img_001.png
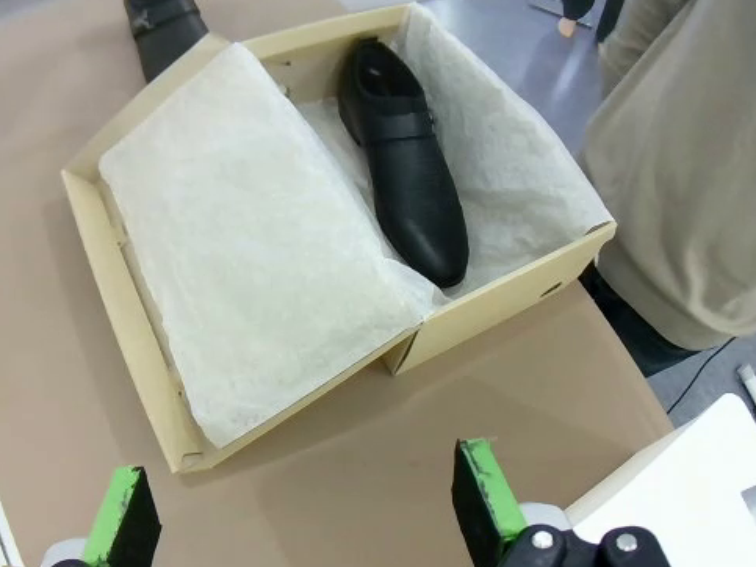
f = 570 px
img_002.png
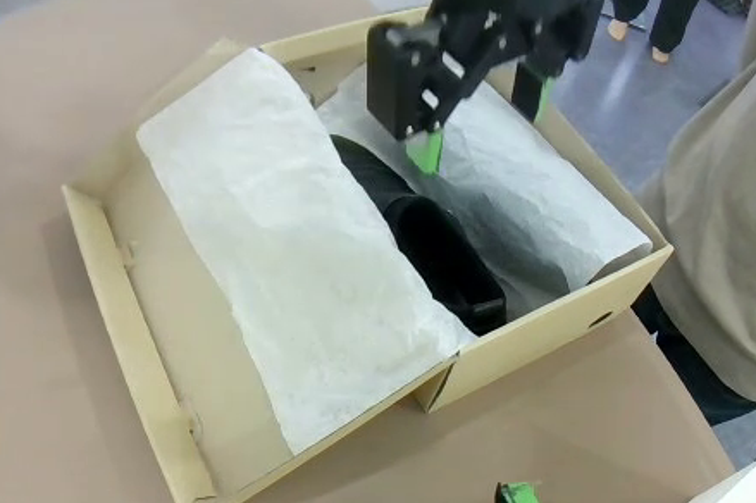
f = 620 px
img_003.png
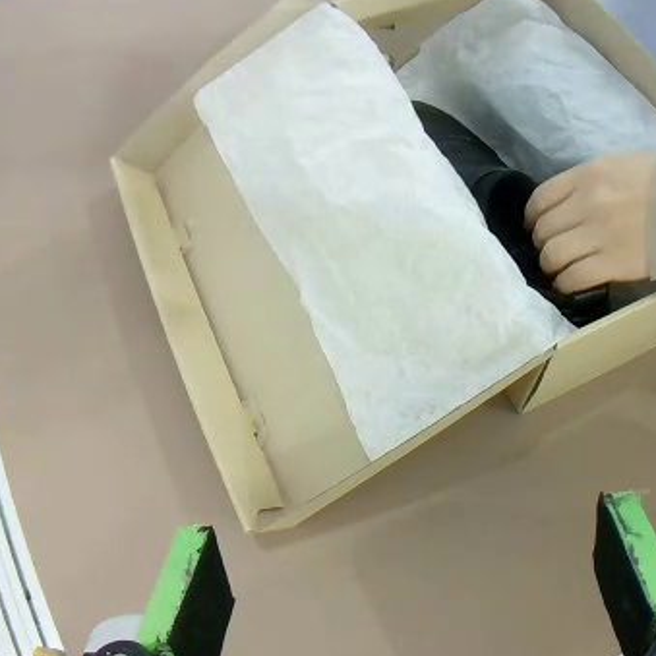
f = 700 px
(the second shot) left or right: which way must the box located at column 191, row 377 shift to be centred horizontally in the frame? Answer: Right
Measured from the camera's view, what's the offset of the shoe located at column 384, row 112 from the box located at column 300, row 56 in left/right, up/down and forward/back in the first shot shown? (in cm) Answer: 8 cm right, then 8 cm down, then 4 cm back
